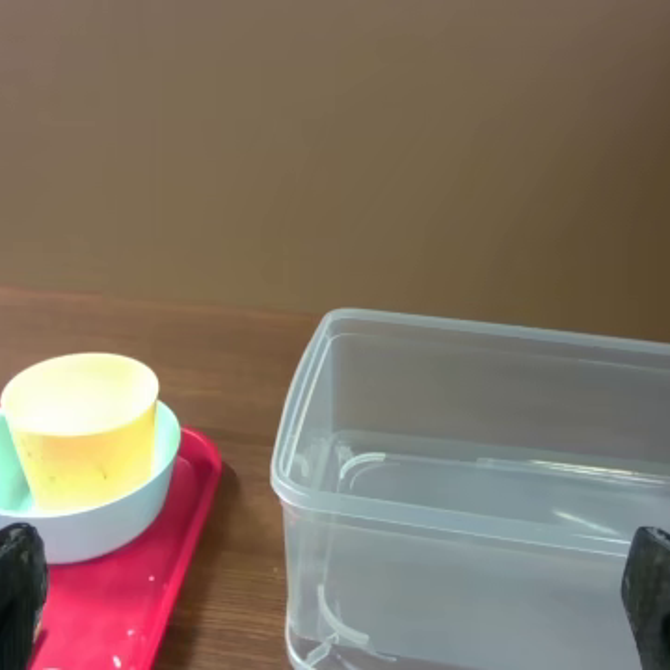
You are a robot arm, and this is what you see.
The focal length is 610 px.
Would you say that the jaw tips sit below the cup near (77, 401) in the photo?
Yes.
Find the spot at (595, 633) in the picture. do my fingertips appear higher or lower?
The fingertips are higher in the picture.
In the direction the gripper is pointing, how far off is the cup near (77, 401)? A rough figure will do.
Looks like 0.20 m.
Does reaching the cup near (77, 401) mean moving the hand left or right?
My answer: left.
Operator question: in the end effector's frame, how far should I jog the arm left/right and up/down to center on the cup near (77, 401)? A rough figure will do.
The gripper should go 0.14 m to the left and 0.09 m down.
